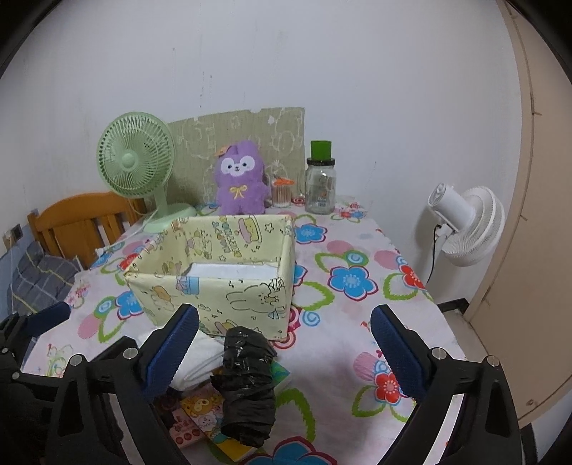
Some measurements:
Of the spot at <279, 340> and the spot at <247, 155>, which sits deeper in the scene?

The spot at <247, 155>

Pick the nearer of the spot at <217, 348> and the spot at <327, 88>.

The spot at <217, 348>

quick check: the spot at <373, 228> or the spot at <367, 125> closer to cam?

The spot at <373, 228>

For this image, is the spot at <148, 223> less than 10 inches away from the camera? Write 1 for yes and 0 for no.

0

